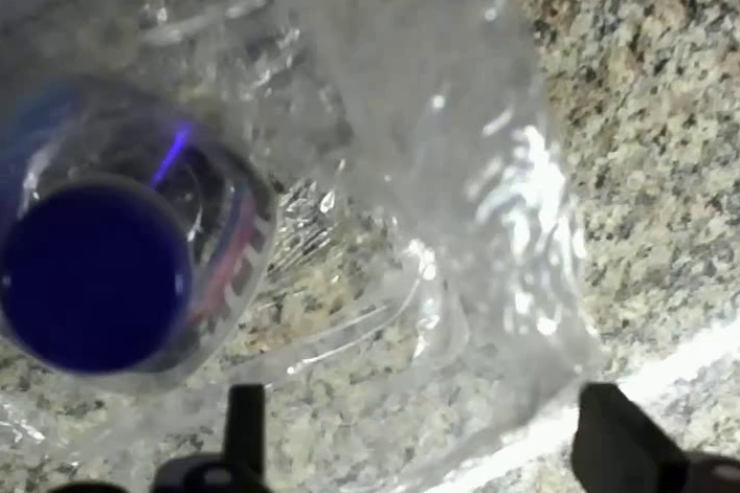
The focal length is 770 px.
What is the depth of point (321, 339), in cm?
31.3
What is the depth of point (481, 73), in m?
0.295
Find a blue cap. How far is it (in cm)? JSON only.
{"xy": [90, 286], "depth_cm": 12.2}
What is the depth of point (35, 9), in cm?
26.7
